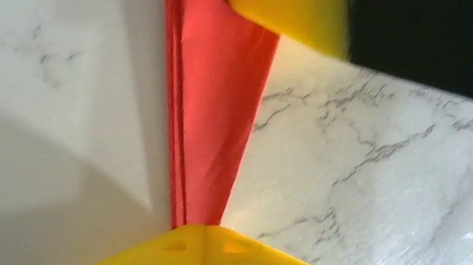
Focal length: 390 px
- the red paper at pixel column 219, row 52 alignment move from the tool axis: right by 0.1 in, up by 1.7 in
- the red paper at pixel column 219, row 52 forward separation from the fingertips along the gripper's axis: 0.8 in
